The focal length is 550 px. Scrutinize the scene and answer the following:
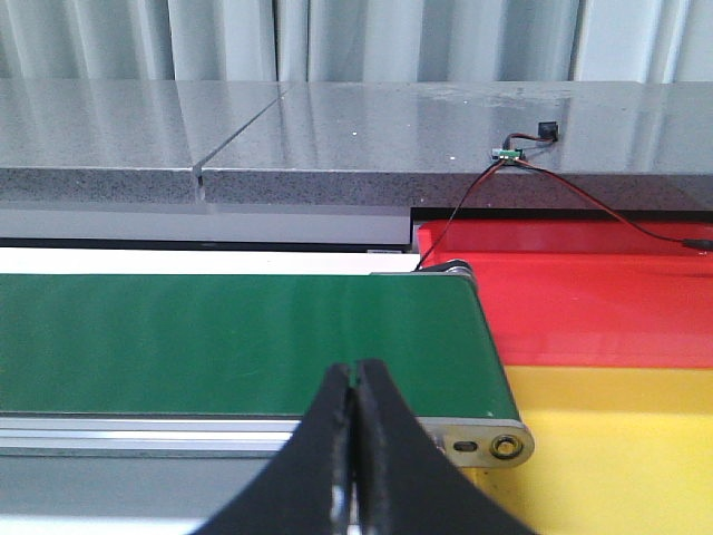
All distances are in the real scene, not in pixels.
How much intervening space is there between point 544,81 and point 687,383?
2.702ft

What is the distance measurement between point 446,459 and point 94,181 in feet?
1.899

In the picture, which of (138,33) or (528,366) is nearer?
(528,366)

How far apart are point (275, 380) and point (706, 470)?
25.6 centimetres

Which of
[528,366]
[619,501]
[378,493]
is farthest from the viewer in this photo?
[528,366]

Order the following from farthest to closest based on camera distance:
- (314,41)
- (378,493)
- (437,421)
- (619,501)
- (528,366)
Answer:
1. (314,41)
2. (528,366)
3. (619,501)
4. (437,421)
5. (378,493)

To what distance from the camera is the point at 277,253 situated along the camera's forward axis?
1.980 feet

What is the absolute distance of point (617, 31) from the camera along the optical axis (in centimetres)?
102.0

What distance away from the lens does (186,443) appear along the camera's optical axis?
0.277m

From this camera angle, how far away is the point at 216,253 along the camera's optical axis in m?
0.606

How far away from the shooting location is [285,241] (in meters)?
0.610

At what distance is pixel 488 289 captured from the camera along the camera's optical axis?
518mm

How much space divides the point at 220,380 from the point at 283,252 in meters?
0.316

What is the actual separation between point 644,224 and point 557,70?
0.608 metres

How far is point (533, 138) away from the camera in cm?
63.5

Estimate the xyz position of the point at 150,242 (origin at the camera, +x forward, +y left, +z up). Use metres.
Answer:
(0.618, 0.227, 0.013)

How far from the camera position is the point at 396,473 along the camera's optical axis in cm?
7.4

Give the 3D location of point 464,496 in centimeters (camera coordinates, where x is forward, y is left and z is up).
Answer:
(6.8, -1.4, -3.0)

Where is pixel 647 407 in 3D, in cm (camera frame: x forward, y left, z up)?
(36.5, -19.5, -10.1)

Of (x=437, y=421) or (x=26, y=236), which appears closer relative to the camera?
(x=437, y=421)

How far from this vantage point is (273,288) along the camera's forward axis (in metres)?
0.388

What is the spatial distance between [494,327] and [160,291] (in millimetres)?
266

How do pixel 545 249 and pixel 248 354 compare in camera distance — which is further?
pixel 545 249
